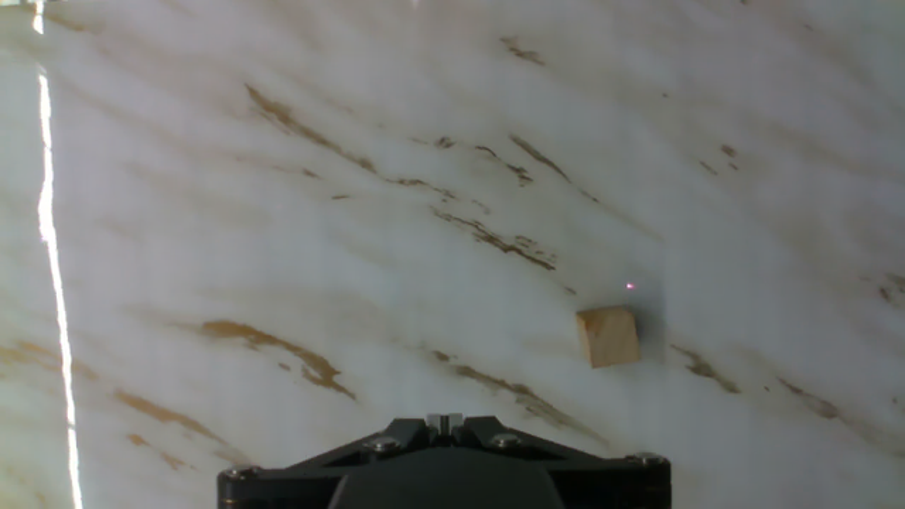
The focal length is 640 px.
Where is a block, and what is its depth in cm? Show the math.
Pixel: (608, 337)
Edges: (580, 340), (638, 331)
Apparent size = √((638 − 580)² + (340 − 331)²) = 59 px
Real size ≈ 3.5 cm
Distance from the camera = focal length × real size ÷ apparent size = 640 × 3.5 ÷ 59 = 38.0 cm
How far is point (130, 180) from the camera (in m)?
0.408
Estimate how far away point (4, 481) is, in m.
0.420
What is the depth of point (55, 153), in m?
0.406
